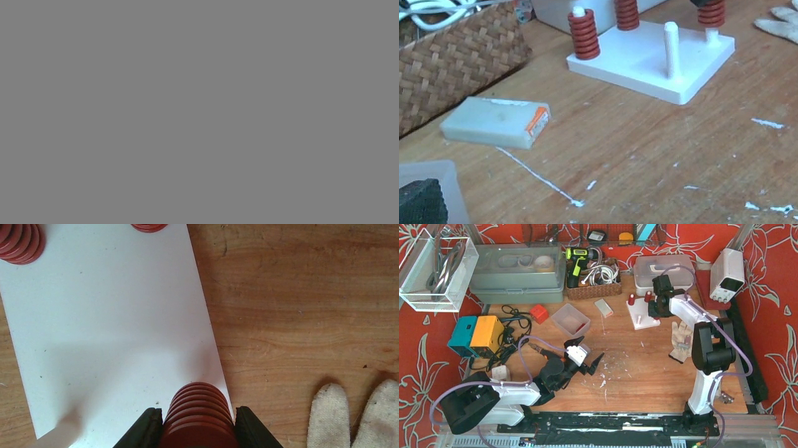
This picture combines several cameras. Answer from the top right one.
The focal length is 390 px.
How far forward along the gripper's pointing direction does the small white block located at [496, 121] sit relative to the gripper's fingertips?
A) 387 millimeters
B) 230 millimeters
B)
how far in front of the tool tip is the held spring located at [710, 10], along the approach
A) 1163 millimeters
B) 756 millimeters
C) 319 millimeters
D) 491 millimeters
C)
Check the distance from my fingertips to the plate located at [649, 72].
A) 472 millimeters
B) 313 millimeters
C) 208 millimeters
B)
What direction, left or right, puts the gripper in line with the small white block located at [496, 121]?
A) right
B) left
B)
